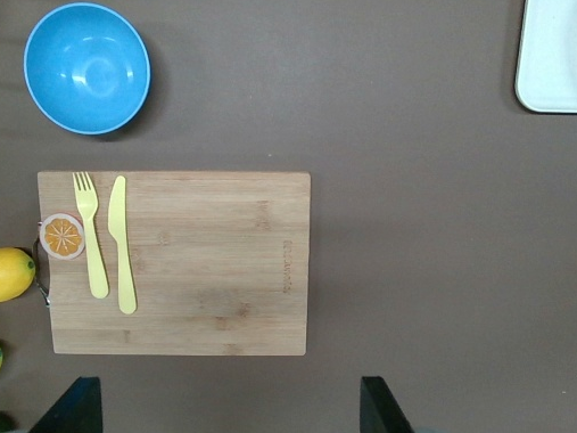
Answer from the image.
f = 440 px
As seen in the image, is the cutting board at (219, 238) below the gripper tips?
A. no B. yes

A. no

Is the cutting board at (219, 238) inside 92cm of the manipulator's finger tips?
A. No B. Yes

B. Yes

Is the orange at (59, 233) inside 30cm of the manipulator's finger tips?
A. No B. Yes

A. No

